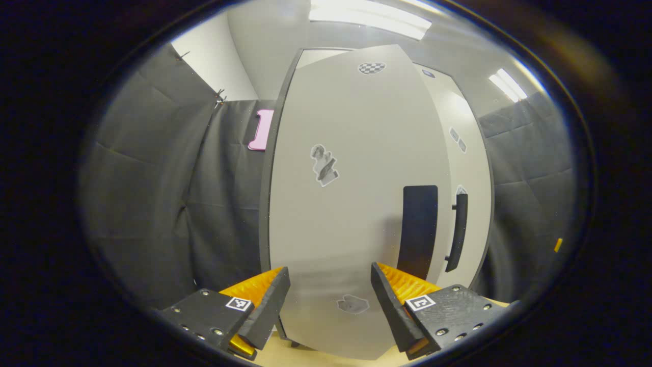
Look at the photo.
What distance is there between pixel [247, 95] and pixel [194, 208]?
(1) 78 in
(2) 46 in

1

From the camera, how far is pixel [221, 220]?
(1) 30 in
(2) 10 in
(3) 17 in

1

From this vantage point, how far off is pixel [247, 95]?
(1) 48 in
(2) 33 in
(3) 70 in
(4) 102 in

3

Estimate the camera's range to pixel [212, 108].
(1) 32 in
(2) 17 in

1

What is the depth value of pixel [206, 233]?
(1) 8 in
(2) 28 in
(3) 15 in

2

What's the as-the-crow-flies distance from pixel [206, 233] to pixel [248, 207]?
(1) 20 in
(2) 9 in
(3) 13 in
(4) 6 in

3

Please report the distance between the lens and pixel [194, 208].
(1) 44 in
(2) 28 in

2

